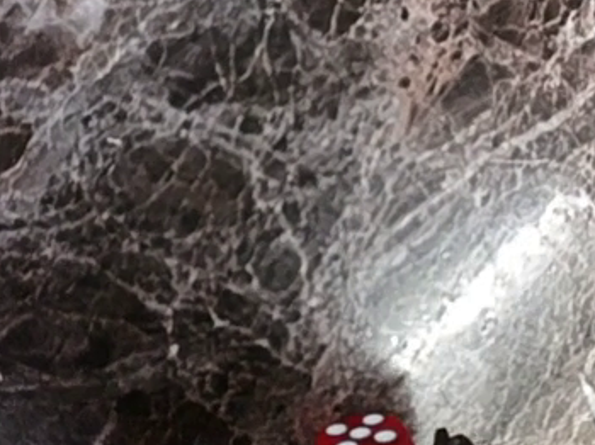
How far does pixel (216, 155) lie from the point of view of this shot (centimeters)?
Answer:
9.6 cm.
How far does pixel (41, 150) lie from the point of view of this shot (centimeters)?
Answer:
9.1 cm.
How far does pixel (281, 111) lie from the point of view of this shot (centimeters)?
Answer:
9.7 cm.
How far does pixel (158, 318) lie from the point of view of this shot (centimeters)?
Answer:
9.8 cm.
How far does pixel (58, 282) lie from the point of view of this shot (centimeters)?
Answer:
9.4 cm.
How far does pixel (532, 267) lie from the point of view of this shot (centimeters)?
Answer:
10.9 cm.
